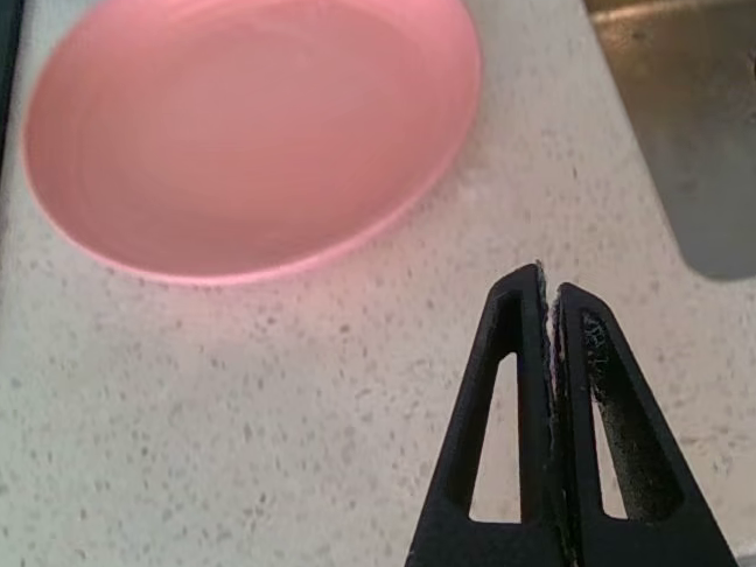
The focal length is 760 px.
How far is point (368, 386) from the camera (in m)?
0.291
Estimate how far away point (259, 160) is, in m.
0.357
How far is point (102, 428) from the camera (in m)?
0.293
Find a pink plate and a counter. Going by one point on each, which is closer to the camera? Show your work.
Pink plate: pixel (251, 104), depth ~ 37.0 cm
Counter: pixel (187, 424), depth ~ 29.0 cm
Depths: 29.0 < 37.0
Answer: counter
